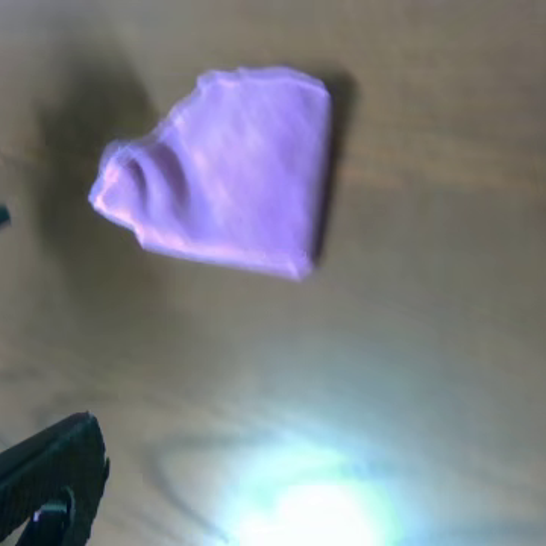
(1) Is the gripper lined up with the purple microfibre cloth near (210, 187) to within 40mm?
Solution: No.
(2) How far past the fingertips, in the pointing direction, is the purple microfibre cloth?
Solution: Approximately 265mm.
